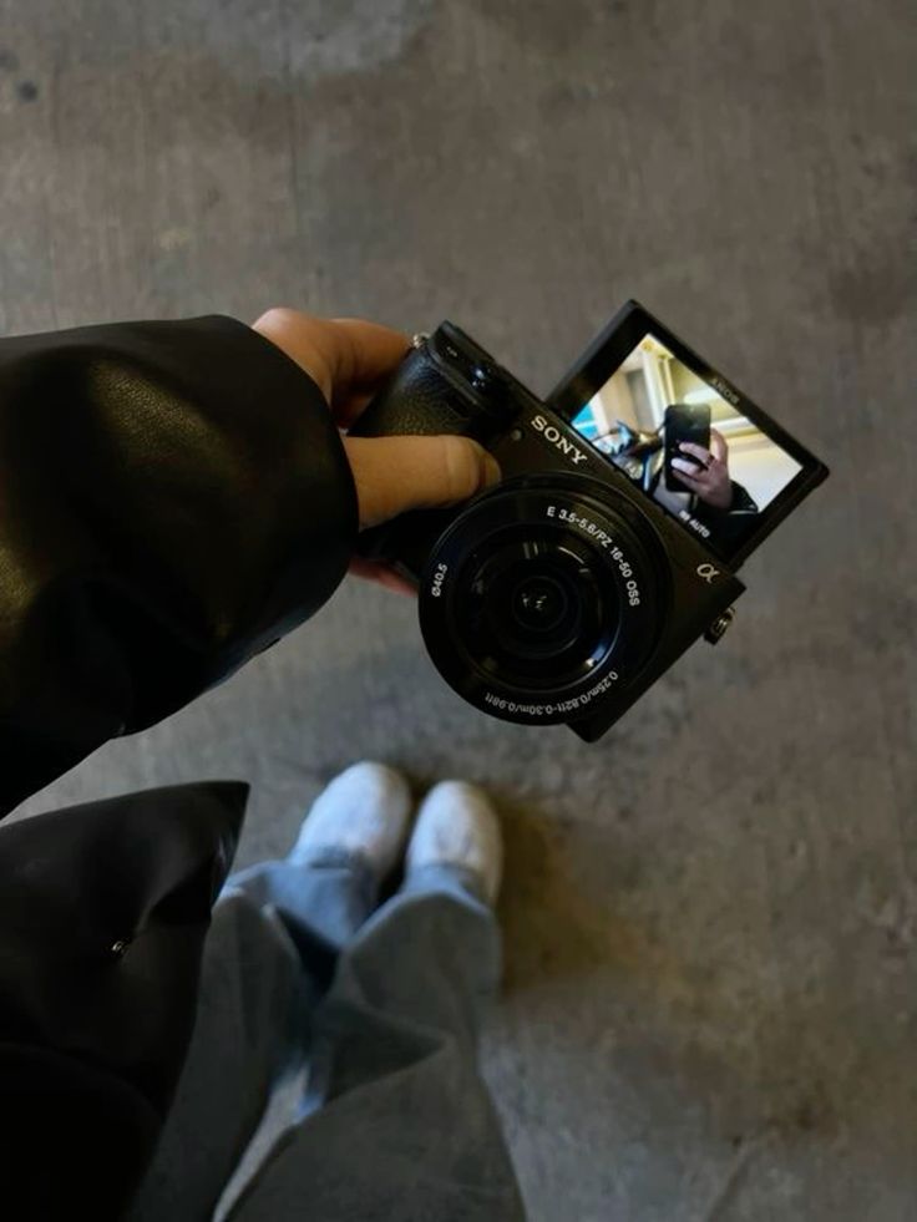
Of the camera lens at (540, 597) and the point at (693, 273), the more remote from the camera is the point at (693, 273).
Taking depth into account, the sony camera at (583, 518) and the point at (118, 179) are 33.8 centimeters apart.
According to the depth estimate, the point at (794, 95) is 67.1 centimeters from the camera.
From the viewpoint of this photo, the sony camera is 44.7 centimeters away.
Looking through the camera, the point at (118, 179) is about 69.5 centimeters away.
